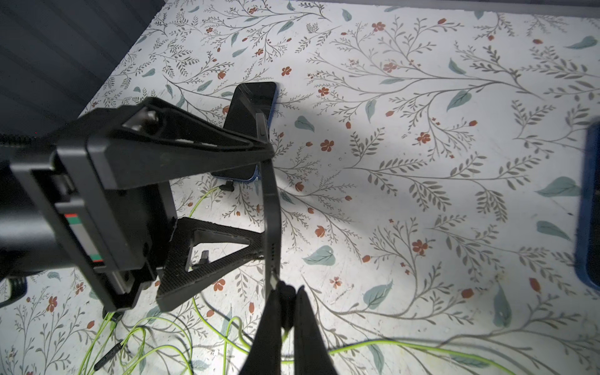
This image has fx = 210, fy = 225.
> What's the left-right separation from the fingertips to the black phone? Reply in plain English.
I'd say 55 mm to the left.
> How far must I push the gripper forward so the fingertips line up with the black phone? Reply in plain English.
Estimated 267 mm.
